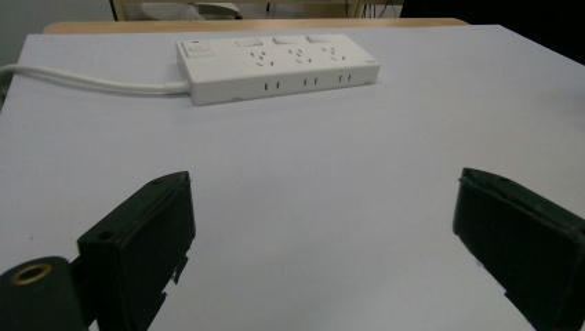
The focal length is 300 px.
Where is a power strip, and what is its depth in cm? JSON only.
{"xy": [276, 66], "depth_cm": 30.4}
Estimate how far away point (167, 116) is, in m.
0.264
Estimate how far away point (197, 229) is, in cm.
18.8
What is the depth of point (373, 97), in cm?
33.8
